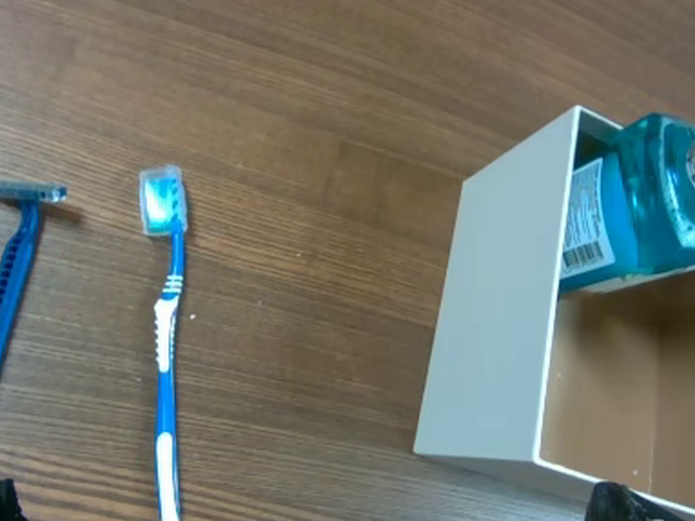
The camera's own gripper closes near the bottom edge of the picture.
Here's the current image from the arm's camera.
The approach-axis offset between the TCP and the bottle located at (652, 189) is 20 cm.
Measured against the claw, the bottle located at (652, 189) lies right.
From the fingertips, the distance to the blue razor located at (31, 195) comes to 25 cm.
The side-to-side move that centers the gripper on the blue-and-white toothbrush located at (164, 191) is 7 cm left.
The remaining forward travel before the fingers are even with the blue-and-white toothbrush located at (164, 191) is 23 cm.
